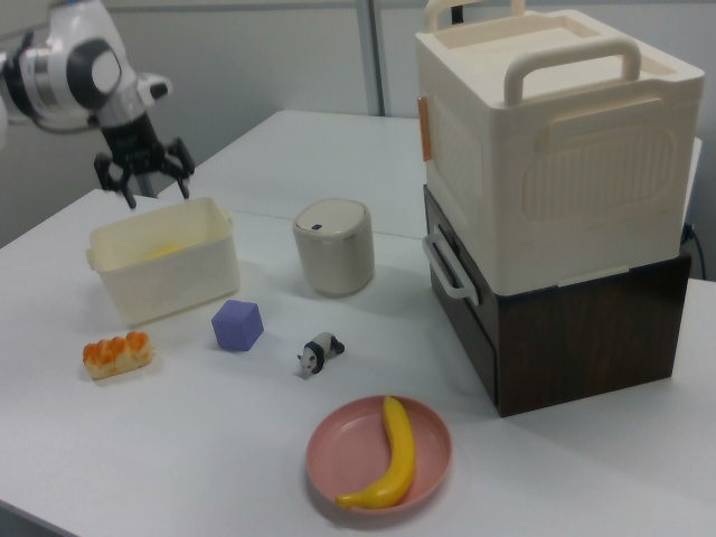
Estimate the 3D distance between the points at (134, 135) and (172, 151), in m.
0.067
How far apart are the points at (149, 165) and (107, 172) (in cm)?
7.6
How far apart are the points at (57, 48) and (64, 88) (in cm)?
5.4
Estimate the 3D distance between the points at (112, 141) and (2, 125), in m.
0.331
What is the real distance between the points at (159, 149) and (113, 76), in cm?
17.1
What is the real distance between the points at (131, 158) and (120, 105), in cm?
11.0
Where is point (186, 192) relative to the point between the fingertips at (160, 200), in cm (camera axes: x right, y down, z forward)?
4.7, -1.2, -1.4
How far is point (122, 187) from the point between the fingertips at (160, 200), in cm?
6.7
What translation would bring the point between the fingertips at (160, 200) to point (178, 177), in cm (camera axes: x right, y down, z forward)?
4.1, -3.5, -4.1
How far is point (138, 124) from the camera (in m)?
1.036
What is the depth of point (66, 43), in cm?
88.2
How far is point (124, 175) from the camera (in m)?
1.099
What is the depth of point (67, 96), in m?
0.881
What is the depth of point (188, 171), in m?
1.111
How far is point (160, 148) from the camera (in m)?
1.085
